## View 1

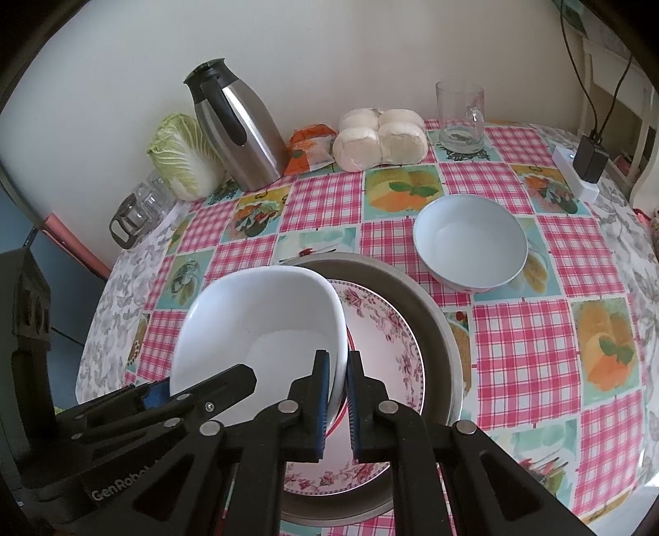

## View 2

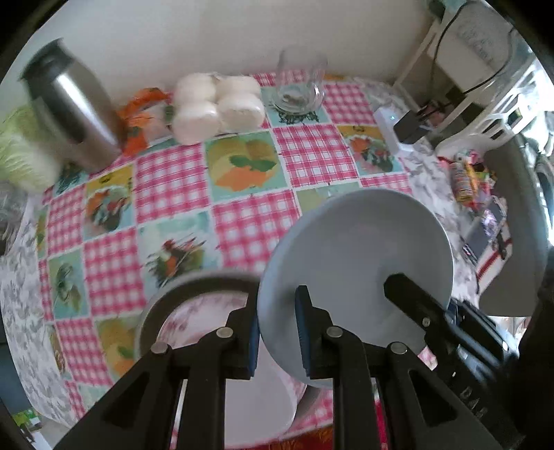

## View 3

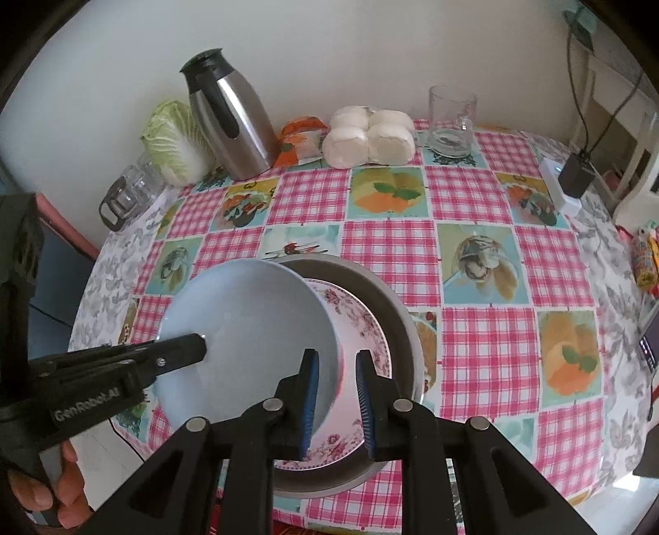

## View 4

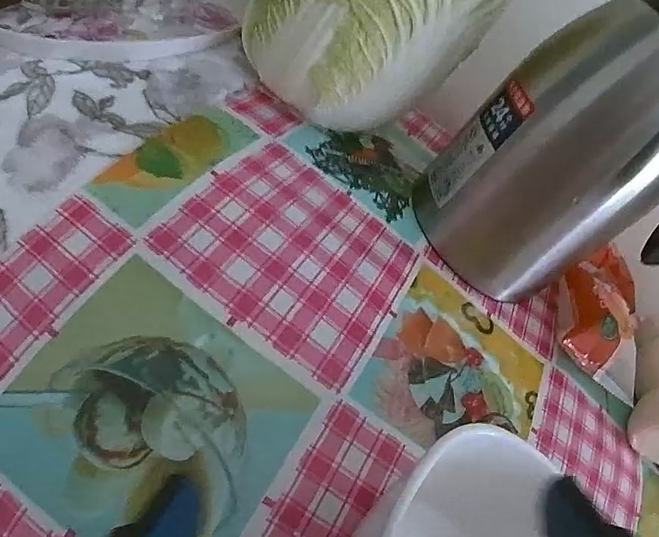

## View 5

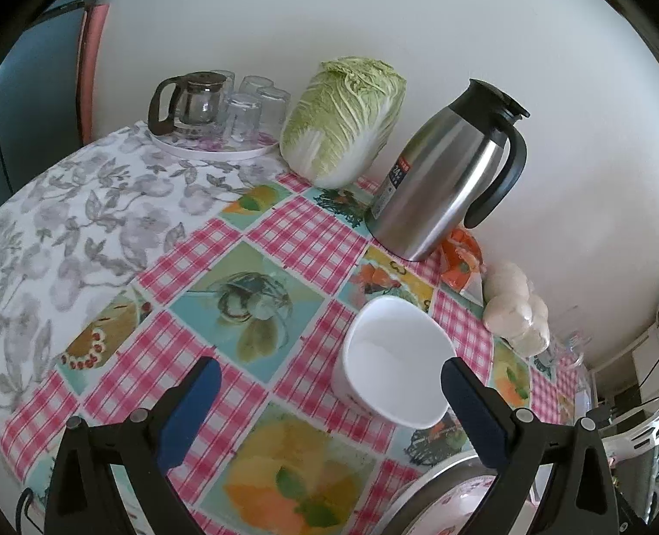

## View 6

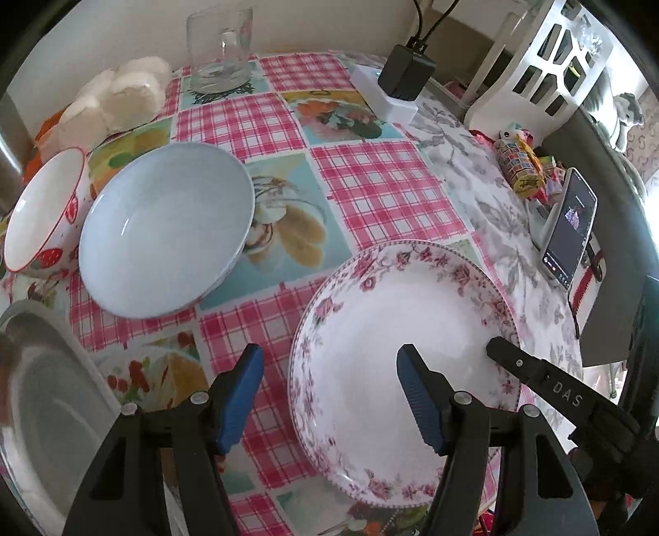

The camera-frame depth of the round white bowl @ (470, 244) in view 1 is 23.0 cm.
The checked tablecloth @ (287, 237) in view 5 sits 31.4 cm from the camera.
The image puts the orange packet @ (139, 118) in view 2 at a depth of 26.7 cm.
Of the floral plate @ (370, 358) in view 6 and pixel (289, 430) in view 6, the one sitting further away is the floral plate @ (370, 358) in view 6.
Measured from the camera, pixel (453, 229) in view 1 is 24.0 cm away.
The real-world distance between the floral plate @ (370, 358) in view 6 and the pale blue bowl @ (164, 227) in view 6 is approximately 16.0 cm.
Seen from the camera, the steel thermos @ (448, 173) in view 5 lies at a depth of 28.9 cm.
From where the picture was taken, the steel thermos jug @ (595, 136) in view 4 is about 21.9 cm away.
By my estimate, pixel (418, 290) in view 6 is 17.7 cm from the camera.
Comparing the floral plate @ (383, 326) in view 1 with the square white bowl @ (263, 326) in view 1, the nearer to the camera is the square white bowl.
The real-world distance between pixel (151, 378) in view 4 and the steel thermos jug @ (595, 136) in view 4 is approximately 25.4 cm.
